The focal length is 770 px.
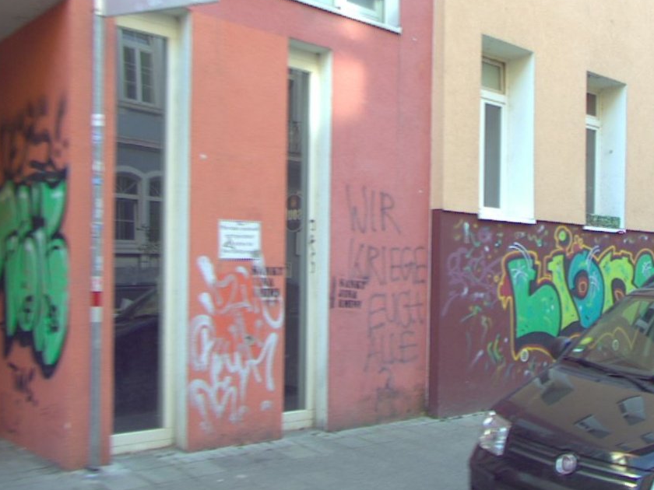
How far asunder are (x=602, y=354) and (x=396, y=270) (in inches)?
117

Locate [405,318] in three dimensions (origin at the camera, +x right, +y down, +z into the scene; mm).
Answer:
(743, 681, 7348)

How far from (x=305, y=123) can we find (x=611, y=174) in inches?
193

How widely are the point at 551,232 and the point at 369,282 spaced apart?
2.77 m

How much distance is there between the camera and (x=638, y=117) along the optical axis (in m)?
10.1

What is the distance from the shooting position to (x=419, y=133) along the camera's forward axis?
7500 millimetres

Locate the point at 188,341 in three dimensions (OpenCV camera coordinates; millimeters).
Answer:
(-1048, 711, 5835)

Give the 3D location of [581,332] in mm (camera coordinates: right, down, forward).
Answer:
(1611, 536, 4884)

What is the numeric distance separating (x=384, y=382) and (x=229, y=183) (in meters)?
2.39

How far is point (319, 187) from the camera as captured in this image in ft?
22.7

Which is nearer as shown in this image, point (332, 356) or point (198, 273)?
point (198, 273)

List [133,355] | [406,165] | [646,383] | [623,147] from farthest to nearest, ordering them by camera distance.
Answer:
[623,147], [406,165], [133,355], [646,383]

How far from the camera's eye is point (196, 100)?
19.3 feet

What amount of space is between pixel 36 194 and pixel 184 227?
1.09 m

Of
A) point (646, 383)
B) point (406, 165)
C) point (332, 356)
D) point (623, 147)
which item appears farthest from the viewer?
point (623, 147)

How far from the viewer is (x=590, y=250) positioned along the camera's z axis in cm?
927

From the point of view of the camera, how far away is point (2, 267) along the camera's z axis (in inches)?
245

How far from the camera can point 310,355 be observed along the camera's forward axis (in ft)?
22.2

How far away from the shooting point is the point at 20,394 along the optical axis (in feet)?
19.2

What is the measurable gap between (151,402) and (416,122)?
3577mm

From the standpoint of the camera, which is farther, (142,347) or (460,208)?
(460,208)

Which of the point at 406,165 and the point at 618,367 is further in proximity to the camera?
the point at 406,165

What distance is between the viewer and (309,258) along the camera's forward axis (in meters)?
6.87
